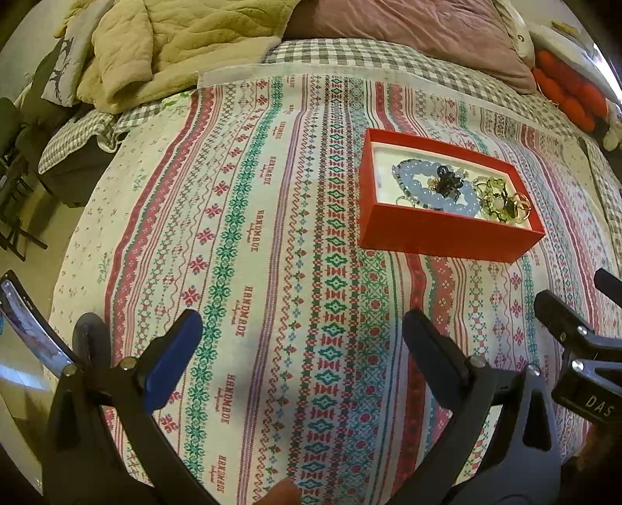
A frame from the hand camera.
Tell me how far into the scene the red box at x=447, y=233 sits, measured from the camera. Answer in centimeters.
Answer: about 15.7 cm
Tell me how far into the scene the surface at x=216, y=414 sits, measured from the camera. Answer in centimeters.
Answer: about 13.4 cm
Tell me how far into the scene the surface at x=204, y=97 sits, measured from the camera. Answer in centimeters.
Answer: about 32.5 cm
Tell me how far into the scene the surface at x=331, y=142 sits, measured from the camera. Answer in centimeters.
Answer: about 25.4 cm
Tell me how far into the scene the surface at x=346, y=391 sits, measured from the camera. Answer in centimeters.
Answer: about 13.9 cm
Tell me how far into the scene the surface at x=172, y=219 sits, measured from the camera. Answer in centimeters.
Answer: about 22.8 cm
